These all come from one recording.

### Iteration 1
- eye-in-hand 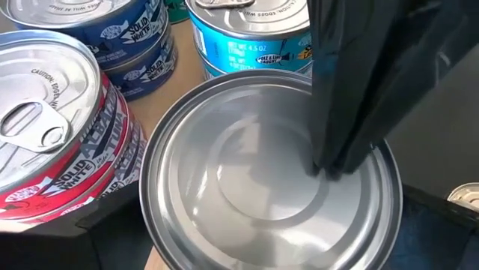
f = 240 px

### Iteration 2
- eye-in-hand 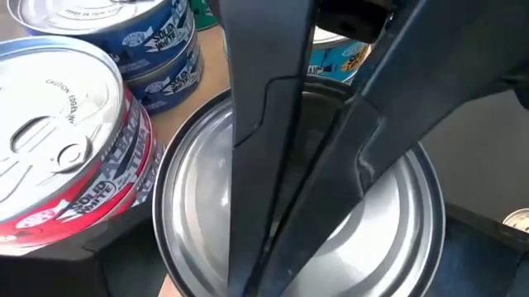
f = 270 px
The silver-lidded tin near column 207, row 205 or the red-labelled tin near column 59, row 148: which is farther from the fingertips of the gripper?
red-labelled tin
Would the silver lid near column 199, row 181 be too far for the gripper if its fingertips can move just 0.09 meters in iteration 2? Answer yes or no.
No
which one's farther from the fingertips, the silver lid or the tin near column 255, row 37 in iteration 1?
silver lid
